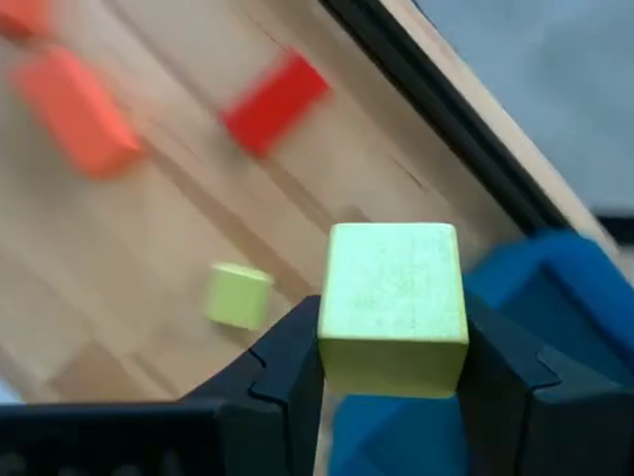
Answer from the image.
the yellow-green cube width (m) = 0.029
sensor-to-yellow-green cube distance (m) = 0.083
